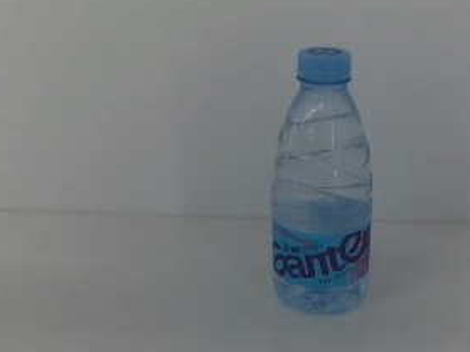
Measured from the camera, the bottle at x=322, y=186 is 48 centimetres away.
Physically, the bottle at x=322, y=186 is about 17 centimetres in length.
In reality, the bottle at x=322, y=186 is 6 centimetres wide.
